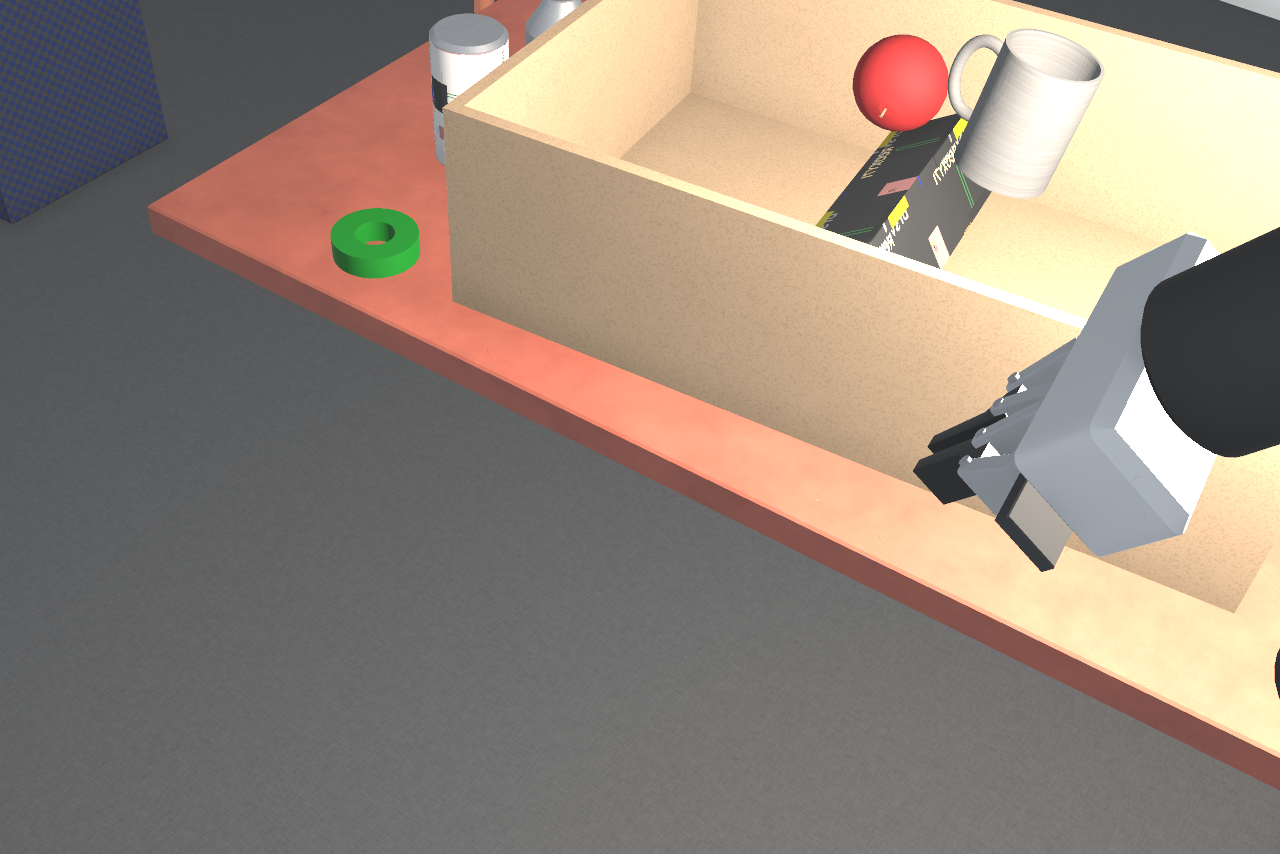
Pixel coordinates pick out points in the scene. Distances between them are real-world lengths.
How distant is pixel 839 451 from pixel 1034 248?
323mm

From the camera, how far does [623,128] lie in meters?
1.186

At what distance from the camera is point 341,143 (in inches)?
47.25

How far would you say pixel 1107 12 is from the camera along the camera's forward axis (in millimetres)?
3020

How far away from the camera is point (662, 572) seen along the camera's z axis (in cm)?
174.7

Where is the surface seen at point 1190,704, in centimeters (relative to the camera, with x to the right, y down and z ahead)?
(33.0, 16.6, 80.3)

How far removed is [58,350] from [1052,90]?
155.5cm

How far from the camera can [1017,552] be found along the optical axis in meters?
0.885

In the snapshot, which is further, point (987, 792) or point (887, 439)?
point (987, 792)

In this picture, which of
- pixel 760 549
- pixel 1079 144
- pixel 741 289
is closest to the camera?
pixel 741 289

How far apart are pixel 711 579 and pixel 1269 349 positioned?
54.85 inches

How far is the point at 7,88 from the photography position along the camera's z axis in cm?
209.9

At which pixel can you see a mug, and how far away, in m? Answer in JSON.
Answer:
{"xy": [1023, 109], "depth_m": 0.998}

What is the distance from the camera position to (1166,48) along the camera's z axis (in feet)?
3.455

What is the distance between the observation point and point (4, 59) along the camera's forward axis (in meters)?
2.074

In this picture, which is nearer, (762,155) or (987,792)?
(762,155)

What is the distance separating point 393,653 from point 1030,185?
96.3 cm

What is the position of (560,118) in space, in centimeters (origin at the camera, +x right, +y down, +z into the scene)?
(-6.4, -24.7, 107.0)
